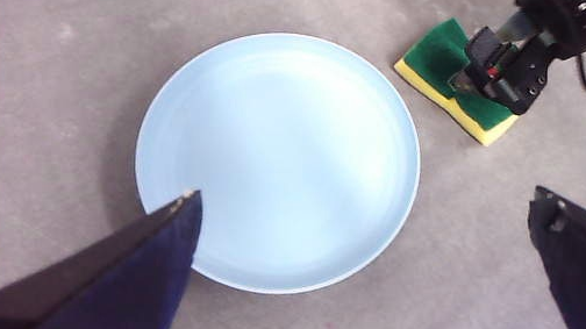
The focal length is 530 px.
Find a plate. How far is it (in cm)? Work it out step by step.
Location: (292, 134)
Edges: (193, 59), (367, 263)
Span in pixels = sqrt((367 - 193)^2 + (263 - 59)^2) = 268 px
Real span: about 20.1 cm
Depth = focal length * real span / span in pixels = 530 * 20.1 / 268 = 39.8 cm
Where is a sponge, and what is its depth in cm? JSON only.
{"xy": [436, 57], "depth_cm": 43.2}
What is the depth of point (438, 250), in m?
0.40
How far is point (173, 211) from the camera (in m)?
0.10
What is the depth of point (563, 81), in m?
0.50
